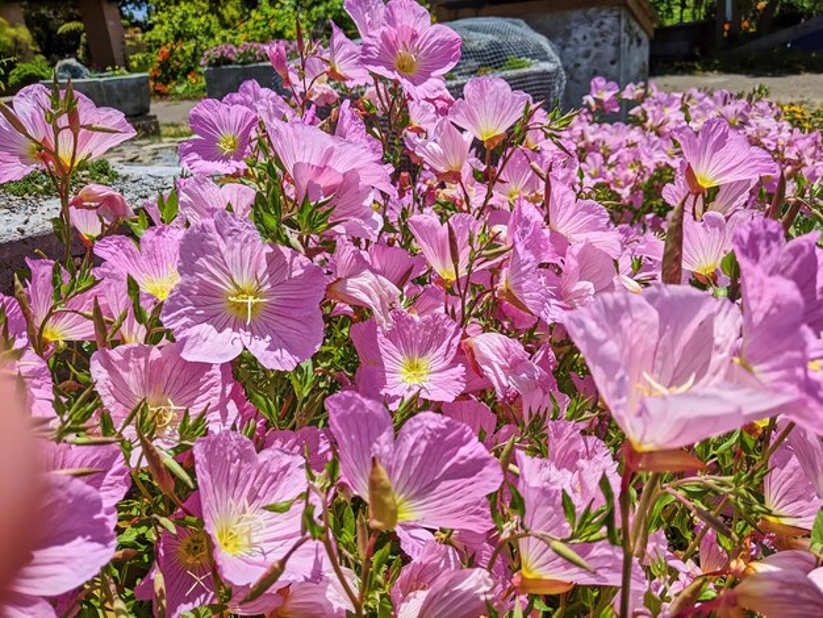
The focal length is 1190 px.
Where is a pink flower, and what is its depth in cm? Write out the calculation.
Pixel: (665, 364)
Opposite edges: (587, 307), (752, 420)
Apparent size = sqrt((752 - 587)^2 + (420 - 307)^2) = 200 px
Physical size: about 5.7 cm
Distance = focal length * physical size / apparent size = 1190 * 5.7 / 200 = 33.9 cm
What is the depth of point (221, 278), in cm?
38.1
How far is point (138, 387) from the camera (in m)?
0.375
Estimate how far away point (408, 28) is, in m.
0.450
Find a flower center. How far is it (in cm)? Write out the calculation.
Pixel: (660, 388)
Opposite edges: (638, 387), (693, 385)
Apparent size = sqrt((693 - 638)^2 + (387 - 385)^2) = 55 px
Physical size: about 1.6 cm
Distance = focal length * physical size / apparent size = 1190 * 1.6 / 55 = 34.6 cm
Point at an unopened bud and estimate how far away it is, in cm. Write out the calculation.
Pixel: (381, 499)
Opposite edges: (376, 458), (384, 529)
Apparent size = sqrt((384 - 376)^2 + (529 - 458)^2) = 71 px
Physical size: about 2.1 cm
Distance = focal length * physical size / apparent size = 1190 * 2.1 / 71 = 35.2 cm
